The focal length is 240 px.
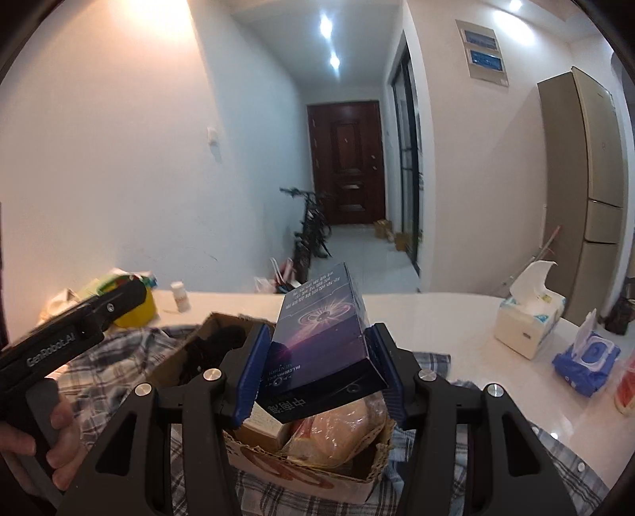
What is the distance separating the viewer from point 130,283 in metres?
0.131

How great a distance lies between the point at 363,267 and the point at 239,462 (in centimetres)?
242.9

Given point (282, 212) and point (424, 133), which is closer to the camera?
point (424, 133)

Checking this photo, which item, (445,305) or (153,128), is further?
(153,128)

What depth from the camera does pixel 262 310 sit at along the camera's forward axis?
0.467 metres

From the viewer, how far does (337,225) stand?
13.617 ft

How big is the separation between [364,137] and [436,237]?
286.5 cm

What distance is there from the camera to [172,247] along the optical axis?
0.928m

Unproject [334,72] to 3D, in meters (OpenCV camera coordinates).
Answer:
(0.254, -2.685, 2.607)

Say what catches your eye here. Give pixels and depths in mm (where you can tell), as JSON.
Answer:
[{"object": "wrapped bun", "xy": [337, 433], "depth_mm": 139}, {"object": "white counter", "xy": [437, 318], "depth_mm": 387}, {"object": "dark blue carton", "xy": [324, 341], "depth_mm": 102}, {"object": "tissue box", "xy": [528, 318]}]

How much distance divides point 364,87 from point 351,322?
4.295m

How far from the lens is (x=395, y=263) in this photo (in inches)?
99.90

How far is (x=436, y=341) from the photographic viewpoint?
332 mm

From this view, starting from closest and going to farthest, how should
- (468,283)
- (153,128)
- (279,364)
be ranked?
1. (279,364)
2. (153,128)
3. (468,283)

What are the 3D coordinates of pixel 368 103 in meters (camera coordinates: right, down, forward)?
(0.850, -2.636, 3.296)

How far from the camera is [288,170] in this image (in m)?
2.605

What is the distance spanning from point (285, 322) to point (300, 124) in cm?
362.9

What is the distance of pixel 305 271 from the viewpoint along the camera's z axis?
1.965 meters
